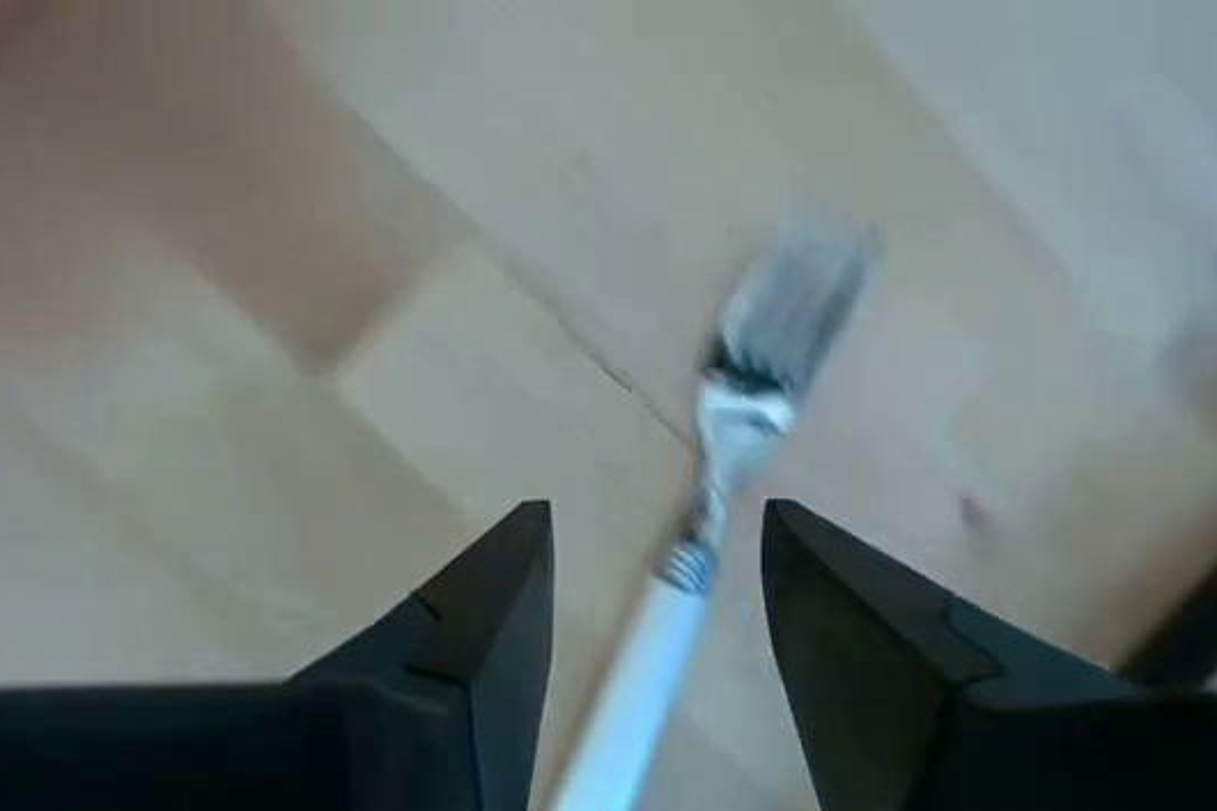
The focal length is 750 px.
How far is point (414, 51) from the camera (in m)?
0.161
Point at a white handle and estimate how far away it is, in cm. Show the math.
Location: (598, 793)
Endpoints: (596, 699), (662, 725)
Apparent size = sqrt((662 - 596)^2 + (725 - 699)^2) = 71 px
Real size ≈ 1.6 cm
Distance = focal length * real size / apparent size = 750 * 1.6 / 71 = 16.9 cm
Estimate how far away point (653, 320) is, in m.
0.166
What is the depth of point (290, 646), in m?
0.164
